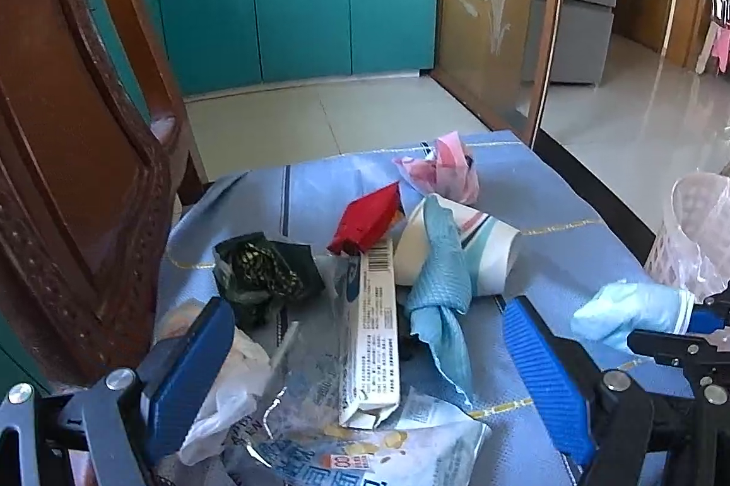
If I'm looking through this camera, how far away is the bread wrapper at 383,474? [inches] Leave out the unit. 6
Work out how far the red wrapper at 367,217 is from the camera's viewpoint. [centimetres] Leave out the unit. 27
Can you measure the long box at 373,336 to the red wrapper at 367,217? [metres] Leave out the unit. 0.09
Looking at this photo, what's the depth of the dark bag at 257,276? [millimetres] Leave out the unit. 254
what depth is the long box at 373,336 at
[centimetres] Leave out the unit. 22
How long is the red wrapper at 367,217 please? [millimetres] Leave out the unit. 61
